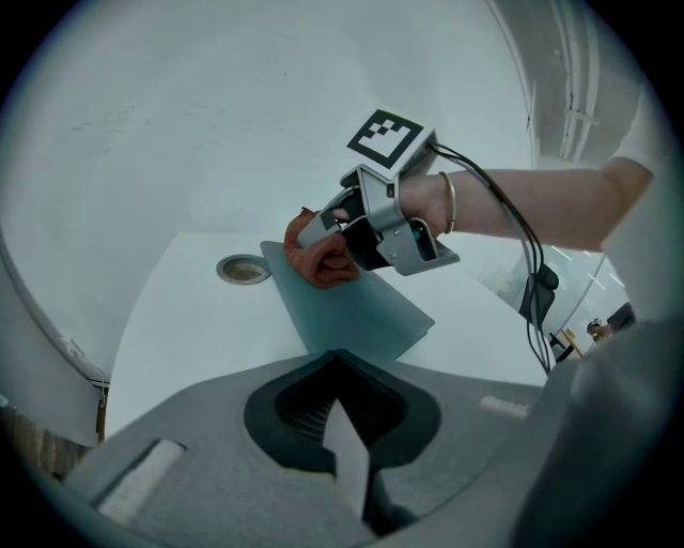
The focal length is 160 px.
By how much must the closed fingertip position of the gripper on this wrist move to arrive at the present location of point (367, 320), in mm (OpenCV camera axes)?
(18, -5, 48)

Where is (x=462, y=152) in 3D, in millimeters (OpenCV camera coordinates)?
(439, -437, 424)

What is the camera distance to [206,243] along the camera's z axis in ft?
0.643

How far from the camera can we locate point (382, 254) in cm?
16.1

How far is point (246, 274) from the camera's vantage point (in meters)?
0.175

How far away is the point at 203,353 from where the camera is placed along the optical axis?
0.085 meters

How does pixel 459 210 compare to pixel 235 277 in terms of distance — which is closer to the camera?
pixel 459 210

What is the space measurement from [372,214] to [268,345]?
13.6 centimetres

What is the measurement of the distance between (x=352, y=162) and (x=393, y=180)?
0.244 m

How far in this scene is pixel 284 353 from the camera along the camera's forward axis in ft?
0.368

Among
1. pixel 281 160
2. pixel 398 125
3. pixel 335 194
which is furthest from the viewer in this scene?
pixel 335 194

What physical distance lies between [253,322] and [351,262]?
0.420 ft

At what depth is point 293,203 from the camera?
11.52 inches

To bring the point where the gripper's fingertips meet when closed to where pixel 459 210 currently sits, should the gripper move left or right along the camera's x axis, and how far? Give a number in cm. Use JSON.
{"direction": "right", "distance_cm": 10.1}

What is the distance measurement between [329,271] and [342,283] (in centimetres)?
2.5

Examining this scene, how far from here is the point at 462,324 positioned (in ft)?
0.819

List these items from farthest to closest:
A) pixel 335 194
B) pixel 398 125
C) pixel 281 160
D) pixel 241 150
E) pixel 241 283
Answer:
pixel 335 194
pixel 281 160
pixel 241 150
pixel 241 283
pixel 398 125

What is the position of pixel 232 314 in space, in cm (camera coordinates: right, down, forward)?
(-9.5, 3.7, 12.3)

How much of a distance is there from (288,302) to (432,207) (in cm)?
16.6

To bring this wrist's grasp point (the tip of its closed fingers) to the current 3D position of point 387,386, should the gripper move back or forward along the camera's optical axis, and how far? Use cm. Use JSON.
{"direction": "back", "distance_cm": 4.7}

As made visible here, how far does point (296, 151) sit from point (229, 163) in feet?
0.386

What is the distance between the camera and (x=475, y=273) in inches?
24.72

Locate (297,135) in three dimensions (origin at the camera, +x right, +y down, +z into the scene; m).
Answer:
(-0.077, -0.241, 0.229)

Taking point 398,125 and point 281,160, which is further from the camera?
point 281,160

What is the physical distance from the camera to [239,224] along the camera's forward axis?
261mm

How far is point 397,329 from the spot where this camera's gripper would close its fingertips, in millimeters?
72
